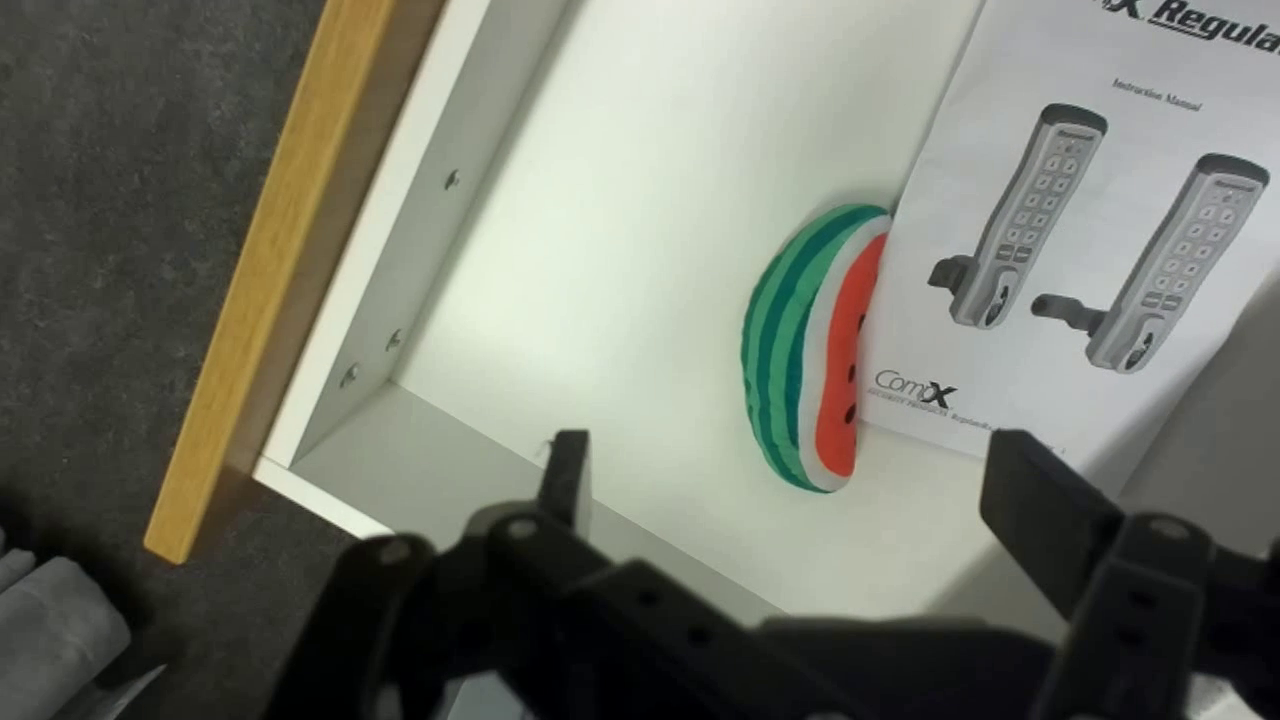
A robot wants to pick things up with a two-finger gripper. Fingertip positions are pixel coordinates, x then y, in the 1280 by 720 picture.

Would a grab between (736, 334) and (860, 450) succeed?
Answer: No

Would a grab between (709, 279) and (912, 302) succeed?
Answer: Yes

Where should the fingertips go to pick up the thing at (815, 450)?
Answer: [[718, 353], [881, 365]]

